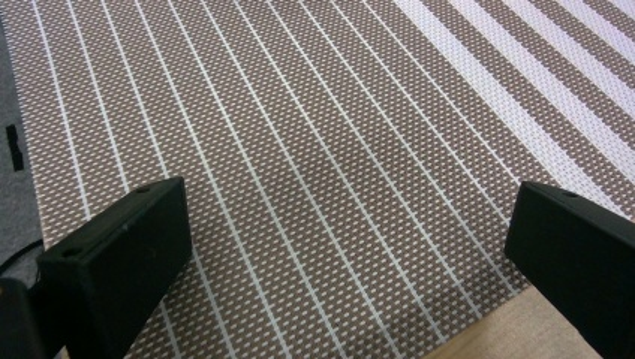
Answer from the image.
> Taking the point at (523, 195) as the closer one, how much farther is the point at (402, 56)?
That's about 52 mm.
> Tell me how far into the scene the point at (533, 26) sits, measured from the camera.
About 141 mm from the camera.
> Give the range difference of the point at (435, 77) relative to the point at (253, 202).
My estimate is 23 mm.
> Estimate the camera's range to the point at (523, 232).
80 mm, roughly.
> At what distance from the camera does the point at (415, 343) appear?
About 87 mm.
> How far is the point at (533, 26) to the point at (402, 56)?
63 mm or so.
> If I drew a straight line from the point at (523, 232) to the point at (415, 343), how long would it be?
They're about 40 mm apart.
